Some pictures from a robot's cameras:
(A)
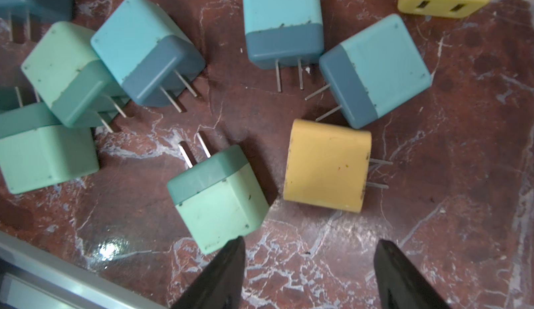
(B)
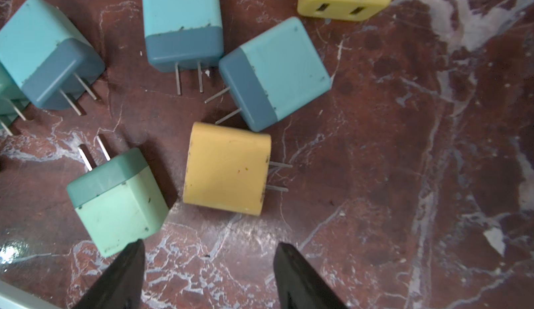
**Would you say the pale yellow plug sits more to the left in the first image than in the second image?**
no

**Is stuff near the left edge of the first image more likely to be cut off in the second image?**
yes

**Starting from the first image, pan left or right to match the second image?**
right

